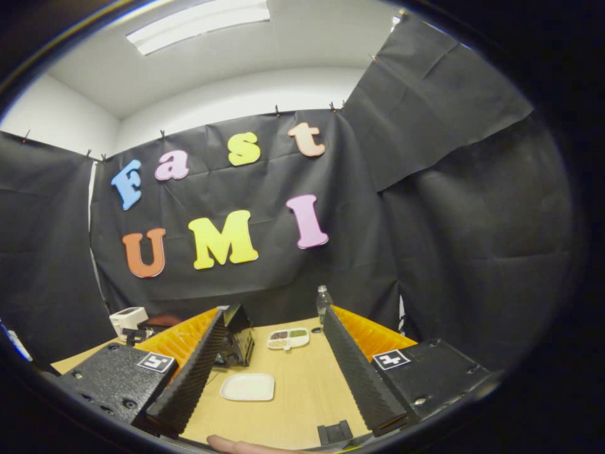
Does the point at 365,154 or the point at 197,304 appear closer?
the point at 197,304

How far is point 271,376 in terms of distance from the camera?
41.3 cm

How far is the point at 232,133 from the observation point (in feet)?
3.70

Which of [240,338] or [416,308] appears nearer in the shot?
[240,338]

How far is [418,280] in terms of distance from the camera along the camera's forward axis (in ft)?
2.75

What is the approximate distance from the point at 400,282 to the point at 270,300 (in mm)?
700

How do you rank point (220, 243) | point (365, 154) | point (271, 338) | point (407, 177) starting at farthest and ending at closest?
point (365, 154), point (220, 243), point (407, 177), point (271, 338)

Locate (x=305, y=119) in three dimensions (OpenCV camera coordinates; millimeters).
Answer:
(52, -834, 1216)

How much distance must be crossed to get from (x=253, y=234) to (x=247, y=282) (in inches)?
11.09

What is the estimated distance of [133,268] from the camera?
0.85 metres

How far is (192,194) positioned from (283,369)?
1053mm

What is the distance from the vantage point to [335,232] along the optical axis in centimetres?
106.0

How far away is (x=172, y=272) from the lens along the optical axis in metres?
0.90

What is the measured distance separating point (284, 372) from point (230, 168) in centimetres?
114.5

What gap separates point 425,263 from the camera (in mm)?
787

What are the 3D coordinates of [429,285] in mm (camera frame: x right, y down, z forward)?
(593, 293, 759)

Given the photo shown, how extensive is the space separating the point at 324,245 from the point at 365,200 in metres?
0.38

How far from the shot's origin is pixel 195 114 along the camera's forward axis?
1.39 metres

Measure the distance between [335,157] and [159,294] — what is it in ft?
4.48

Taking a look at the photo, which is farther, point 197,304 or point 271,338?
point 197,304

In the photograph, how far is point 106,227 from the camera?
844 mm

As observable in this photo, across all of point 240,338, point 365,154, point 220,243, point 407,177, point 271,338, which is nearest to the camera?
point 240,338

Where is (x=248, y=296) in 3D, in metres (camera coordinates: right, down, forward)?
(-0.258, 0.389, 0.925)
